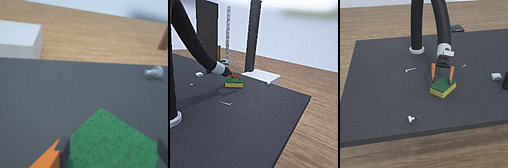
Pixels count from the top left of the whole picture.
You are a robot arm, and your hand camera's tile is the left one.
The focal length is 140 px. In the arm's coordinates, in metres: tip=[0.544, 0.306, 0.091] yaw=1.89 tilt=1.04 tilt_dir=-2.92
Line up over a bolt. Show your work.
Bolt: at (155, 71)
Where the gripper would land, going straight down: (109, 153)
Gap right in the picture: about 0.111 m
Gap up in the picture: about 0.185 m
Picture right, in the arm's axes = (cos(yaw), sin(yaw)) = (cos(1.89), sin(1.89)) = (-0.314, 0.949)
Picture up, in the arm's axes = (-sin(yaw), cos(yaw)) = (-0.949, -0.314)
Move = gap right * picture right + gap up * picture up = 0.111 * (-0.314, 0.949) + 0.185 * (-0.949, -0.314) = (-0.210, 0.047) m
Target = tip + move = (0.544, 0.306) + (-0.210, 0.047) = (0.334, 0.353) m
Length of the move = sqrt((-0.210)^2 + 0.047^2) = 0.215 m
Already lined up (within 0.02 m)? 0.215 >= 0.02, so no
